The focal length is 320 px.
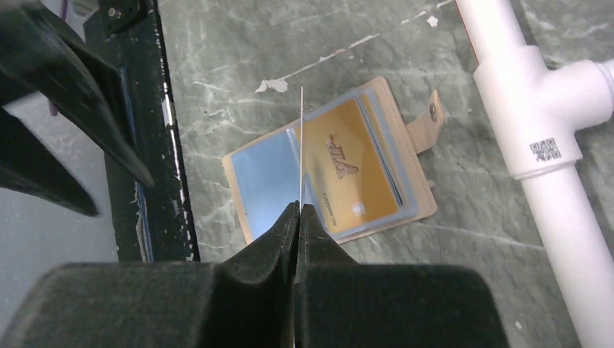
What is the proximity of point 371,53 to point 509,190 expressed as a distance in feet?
0.437

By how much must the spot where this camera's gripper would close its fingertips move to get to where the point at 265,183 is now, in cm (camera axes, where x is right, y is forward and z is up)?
(-3.4, 11.5, 1.0)

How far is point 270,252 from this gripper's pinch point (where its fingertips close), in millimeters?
62

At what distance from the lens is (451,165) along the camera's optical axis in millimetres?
207

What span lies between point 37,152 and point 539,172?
0.897 ft

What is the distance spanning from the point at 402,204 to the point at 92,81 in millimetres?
187

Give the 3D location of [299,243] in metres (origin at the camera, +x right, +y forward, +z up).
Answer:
(-0.004, 0.097, -0.022)

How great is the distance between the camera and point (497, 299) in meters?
0.192

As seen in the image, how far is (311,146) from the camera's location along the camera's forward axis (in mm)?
240

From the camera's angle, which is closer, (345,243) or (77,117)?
(77,117)

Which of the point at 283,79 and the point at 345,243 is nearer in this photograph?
the point at 345,243

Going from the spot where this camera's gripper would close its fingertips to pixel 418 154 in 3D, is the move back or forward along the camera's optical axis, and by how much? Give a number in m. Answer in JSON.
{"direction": "forward", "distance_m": 0.067}

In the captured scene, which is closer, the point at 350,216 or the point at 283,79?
the point at 350,216

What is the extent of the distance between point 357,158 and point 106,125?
153mm

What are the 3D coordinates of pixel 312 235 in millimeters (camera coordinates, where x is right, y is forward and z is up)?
(0, 102, -20)

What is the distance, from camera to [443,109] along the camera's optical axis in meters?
0.209

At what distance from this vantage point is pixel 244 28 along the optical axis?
0.289 meters

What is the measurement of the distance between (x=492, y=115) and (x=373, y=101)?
77 millimetres

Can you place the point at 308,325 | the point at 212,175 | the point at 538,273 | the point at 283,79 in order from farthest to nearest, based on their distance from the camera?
1. the point at 212,175
2. the point at 283,79
3. the point at 538,273
4. the point at 308,325

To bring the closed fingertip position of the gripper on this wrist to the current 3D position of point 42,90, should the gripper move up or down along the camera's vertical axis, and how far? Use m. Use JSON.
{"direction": "up", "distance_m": 0.053}

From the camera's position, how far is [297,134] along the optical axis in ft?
0.819

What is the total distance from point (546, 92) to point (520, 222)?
0.253ft

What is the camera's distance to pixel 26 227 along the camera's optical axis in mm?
463

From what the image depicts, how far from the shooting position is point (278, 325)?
0.205 feet

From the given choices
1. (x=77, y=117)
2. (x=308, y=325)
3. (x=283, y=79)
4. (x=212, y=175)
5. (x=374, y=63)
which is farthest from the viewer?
(x=212, y=175)

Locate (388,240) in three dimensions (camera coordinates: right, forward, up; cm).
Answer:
(5.4, 22.4, -4.8)

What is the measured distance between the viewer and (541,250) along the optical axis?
0.183 metres
